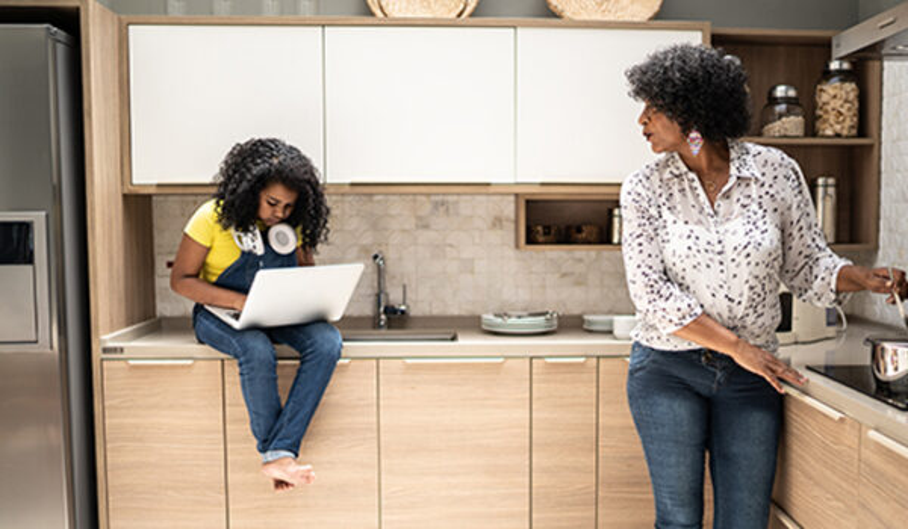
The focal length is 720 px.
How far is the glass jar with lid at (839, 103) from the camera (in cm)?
275.4
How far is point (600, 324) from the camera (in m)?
2.723
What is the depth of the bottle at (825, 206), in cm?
278.9
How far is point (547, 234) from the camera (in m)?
2.836
